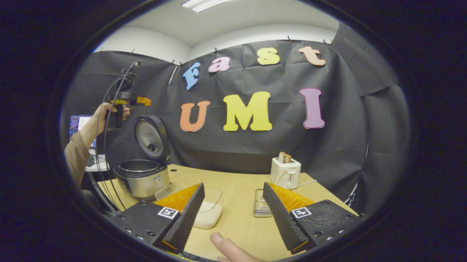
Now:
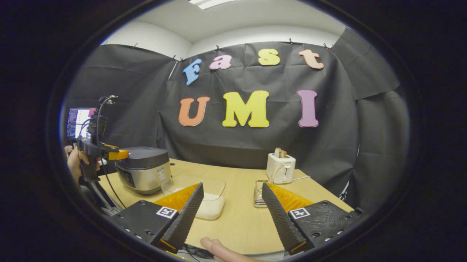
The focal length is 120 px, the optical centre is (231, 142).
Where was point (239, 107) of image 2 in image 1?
[240, 110]
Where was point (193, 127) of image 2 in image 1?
[194, 132]
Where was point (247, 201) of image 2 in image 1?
[246, 210]
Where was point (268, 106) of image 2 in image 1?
[270, 108]
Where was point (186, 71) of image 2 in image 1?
[186, 75]
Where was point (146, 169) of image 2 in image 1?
[143, 176]
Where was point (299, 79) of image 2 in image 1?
[301, 77]
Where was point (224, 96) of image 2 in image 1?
[225, 99]
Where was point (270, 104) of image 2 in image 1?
[272, 105]
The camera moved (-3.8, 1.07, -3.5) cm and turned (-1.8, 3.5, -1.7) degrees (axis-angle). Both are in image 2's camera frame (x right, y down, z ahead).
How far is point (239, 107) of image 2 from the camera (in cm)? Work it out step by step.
Same point in image 1: (240, 110)
Lens distortion: too large to triangulate
Depth ≈ 86.2 cm
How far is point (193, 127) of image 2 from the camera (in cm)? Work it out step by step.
Same point in image 1: (194, 132)
Lens distortion: small
Corrected for the turn = (194, 132) rotated by (1.8, -3.5, 1.7) degrees = (186, 127)
Disparity in x = 186 - 193 = -7 px, too small to triangulate
Depth ≈ 98.8 cm
